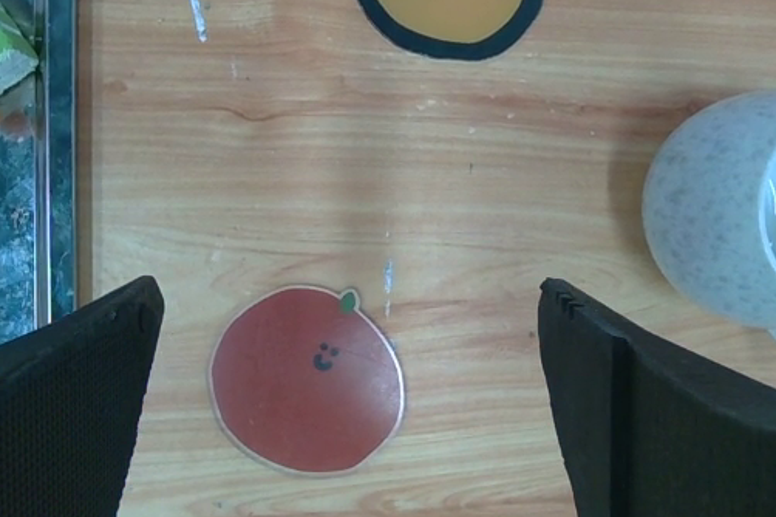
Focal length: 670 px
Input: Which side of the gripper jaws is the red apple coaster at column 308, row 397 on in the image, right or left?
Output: left
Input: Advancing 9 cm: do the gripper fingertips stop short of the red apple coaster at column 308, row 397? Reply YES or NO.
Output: NO.
